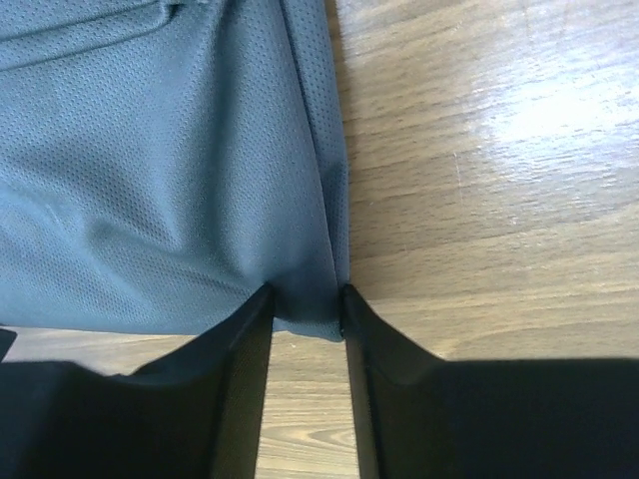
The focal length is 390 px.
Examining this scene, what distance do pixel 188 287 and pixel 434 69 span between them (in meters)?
0.11

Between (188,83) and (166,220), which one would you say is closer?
(188,83)

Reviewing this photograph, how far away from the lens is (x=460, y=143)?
109 mm

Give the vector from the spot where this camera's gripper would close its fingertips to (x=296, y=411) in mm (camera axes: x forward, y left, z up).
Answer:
(60, 8, -72)

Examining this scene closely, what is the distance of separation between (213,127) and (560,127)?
0.309 feet

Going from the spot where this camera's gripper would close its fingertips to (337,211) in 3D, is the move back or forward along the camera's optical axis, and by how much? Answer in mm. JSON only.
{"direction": "back", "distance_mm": 25}

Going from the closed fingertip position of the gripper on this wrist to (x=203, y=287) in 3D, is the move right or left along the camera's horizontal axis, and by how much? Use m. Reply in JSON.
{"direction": "left", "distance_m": 0.039}

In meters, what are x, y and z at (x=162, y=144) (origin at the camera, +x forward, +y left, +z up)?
(0.118, 0.048, 0.029)

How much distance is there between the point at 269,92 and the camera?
0.10m

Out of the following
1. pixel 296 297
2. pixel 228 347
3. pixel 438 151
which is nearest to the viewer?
pixel 228 347

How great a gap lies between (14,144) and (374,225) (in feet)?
0.40

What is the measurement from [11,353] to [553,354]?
0.30 m

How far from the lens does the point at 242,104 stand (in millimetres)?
108

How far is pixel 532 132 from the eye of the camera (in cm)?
10.4

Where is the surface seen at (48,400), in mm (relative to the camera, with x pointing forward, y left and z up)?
(32, 23, -13)

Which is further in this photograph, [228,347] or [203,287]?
[203,287]

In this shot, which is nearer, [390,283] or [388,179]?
[388,179]

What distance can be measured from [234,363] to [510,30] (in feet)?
0.32

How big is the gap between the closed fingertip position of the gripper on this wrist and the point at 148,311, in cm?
6.7

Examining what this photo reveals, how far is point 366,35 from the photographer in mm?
98

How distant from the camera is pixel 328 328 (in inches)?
5.87

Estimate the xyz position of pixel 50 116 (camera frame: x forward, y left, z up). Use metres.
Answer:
(0.122, 0.086, 0.040)

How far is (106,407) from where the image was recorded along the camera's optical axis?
0.127ft

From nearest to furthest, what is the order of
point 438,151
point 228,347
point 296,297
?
point 228,347, point 438,151, point 296,297

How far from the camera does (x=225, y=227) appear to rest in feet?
0.43

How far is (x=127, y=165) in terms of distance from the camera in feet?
0.41
